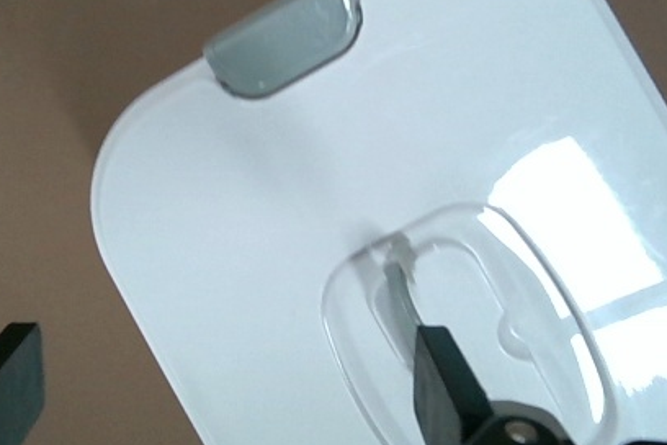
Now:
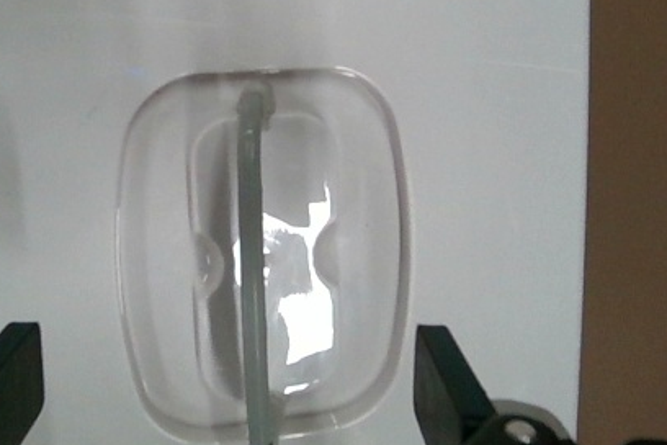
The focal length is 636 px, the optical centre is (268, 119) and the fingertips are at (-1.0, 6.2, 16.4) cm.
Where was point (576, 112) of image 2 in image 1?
[660, 143]
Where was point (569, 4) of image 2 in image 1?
[607, 67]
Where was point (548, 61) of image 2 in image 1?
[611, 120]
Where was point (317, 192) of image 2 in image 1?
[482, 294]
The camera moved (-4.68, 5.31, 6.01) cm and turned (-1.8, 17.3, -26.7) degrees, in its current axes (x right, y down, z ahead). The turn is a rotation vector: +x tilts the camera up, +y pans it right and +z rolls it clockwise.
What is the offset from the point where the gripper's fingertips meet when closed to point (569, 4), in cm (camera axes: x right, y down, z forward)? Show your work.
Match in image 1: (607, 67)
Lens distortion: small
Without the rotation = (607, 67) rotated by (1.8, -17.3, 26.7) degrees = (388, 154)
Parallax in x = 388 − 569 = -181 px
Pixels from centre = 388 − 268 = 120 px
Depth = (focal length × move right − pixels from centre × move ahead) / parallax = (636 × (-4.68) − 120 × 6.01) / (-181) = (-2976.48 − 721.2) / (-181) = -3697.68 / (-181) = 20.4 cm
Right of the camera = (x − centre x) × depth / focal length = (569 − 268) × 20.4 / 636 = 9.7 cm
Down from the camera = (y − centre y) × depth / focal length = (4 − 119) × 20.4 / 636 = -3.7 cm
Offset = (right, down, depth) − fingertips = (9.7, -3.7, 20.4) − (-1.0, 6.2, 16.4) = (10.7, -9.9, 4.0) cm
Between the fingers? no
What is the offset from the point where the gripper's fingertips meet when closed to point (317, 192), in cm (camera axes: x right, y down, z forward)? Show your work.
Match in image 1: (482, 294)
Lens distortion: small
Without the rotation = (482, 294) rotated by (1.8, -17.3, 26.7) degrees = (197, 299)
Parallax in x = 197 − 317 = -120 px
Pixels from centre = 197 − 268 = -71 px
Depth = (focal length × move right − pixels from centre × move ahead) / parallax = (636 × (-4.68) − (-71) × 6.01) / (-120) = (-2976.48 − (-426.71)) / (-120) = -2549.77 / (-120) = 21.2 cm
Right of the camera = (x − centre x) × depth / focal length = (317 − 268) × 21.2 / 636 = 1.6 cm
Down from the camera = (y − centre y) × depth / focal length = (192 − 119) × 21.2 / 636 = 2.4 cm
Offset = (right, down, depth) − fingertips = (1.6, 2.4, 21.2) − (-1.0, 6.2, 16.4) = (2.6, -3.8, 4.8) cm
Between the fingers? no
